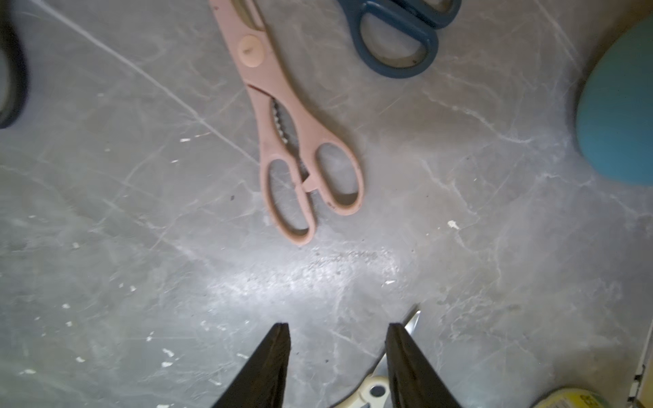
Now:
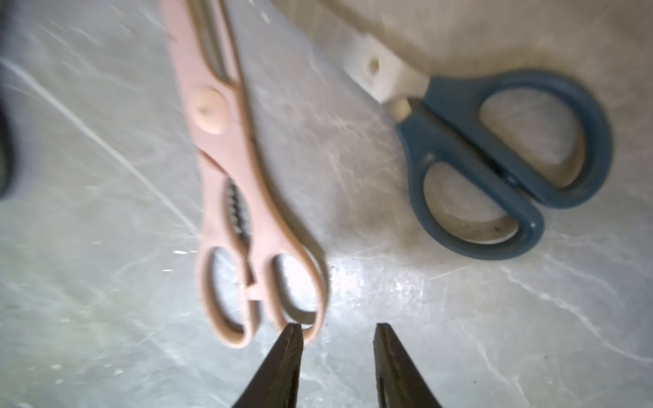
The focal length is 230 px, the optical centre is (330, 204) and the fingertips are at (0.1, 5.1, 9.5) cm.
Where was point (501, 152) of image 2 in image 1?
out of view
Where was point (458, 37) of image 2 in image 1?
out of view
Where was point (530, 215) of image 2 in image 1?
[426, 33]
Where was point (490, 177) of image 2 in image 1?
[398, 11]
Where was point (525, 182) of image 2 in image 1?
[421, 10]
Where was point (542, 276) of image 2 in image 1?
[450, 92]
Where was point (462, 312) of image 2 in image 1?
[406, 136]
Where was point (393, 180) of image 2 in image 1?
[341, 38]
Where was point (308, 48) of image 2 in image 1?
out of view
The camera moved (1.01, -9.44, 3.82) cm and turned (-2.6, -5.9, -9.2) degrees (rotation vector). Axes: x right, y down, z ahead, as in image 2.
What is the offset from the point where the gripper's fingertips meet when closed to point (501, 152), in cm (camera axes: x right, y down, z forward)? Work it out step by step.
In image 1: out of view, so can't triangulate
Depth ≈ 8.7 cm
Right of the camera ≈ 6.4 cm
Down from the camera ≈ -1.8 cm
Offset = (right, down, depth) − fingertips = (6.4, -1.8, 8.7) − (0.1, 5.1, 9.5) = (6.3, -6.9, -0.8) cm
Would closing now pinch that exact spot? no
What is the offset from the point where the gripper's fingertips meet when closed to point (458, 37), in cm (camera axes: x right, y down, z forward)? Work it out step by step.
In image 1: out of view, so can't triangulate
Depth ≈ 8.4 cm
Right of the camera ≈ 4.7 cm
Down from the camera ≈ -5.7 cm
Offset = (right, down, depth) − fingertips = (4.7, -5.7, 8.4) − (0.1, 5.1, 9.5) = (4.6, -10.8, -1.1) cm
Would closing now pinch that exact spot? no
